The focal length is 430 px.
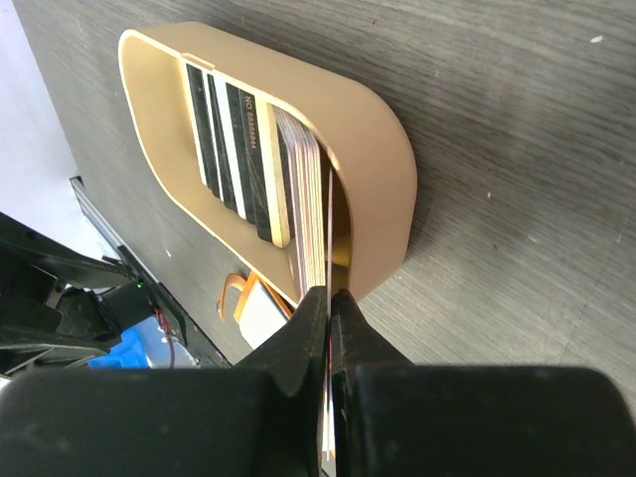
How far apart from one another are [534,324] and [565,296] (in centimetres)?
2.0

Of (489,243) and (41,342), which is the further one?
(41,342)

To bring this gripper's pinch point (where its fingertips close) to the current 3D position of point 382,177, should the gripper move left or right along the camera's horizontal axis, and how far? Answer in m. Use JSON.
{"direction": "right", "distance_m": 0.019}

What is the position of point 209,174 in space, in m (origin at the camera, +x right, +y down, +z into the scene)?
(-0.065, -0.038, 0.261)

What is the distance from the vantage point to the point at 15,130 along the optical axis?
71.5cm

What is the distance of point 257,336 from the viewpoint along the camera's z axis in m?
0.373

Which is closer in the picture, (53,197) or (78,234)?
(53,197)

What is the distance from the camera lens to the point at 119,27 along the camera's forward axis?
33.3 cm

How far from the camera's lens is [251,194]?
8.97 inches

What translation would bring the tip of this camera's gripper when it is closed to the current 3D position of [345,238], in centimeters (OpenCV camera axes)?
(0.7, -2.0, 1.9)

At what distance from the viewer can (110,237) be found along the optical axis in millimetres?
748

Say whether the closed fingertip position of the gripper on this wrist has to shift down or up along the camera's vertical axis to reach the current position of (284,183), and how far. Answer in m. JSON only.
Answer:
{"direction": "up", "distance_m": 0.046}

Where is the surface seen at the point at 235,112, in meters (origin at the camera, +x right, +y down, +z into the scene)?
(-0.039, -0.059, 0.204)

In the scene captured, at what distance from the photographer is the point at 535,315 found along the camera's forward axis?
156 mm

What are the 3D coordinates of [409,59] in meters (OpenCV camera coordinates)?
(0.033, -0.064, 0.151)

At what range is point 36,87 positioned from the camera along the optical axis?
0.703 metres

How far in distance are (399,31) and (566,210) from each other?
82 mm

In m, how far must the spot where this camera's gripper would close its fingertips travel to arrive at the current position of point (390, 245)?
0.038

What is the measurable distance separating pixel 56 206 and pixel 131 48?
710mm

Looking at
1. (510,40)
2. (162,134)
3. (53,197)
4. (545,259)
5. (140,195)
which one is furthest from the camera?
(53,197)

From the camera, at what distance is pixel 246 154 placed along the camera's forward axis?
0.212 m

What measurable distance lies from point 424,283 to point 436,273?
11 millimetres

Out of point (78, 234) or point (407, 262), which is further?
point (78, 234)

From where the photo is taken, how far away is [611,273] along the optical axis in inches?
5.04

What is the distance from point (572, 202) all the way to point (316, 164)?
0.083m

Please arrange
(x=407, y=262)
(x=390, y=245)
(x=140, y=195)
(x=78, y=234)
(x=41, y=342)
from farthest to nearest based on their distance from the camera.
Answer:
(x=78, y=234) → (x=140, y=195) → (x=41, y=342) → (x=407, y=262) → (x=390, y=245)

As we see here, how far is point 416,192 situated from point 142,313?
1.863ft
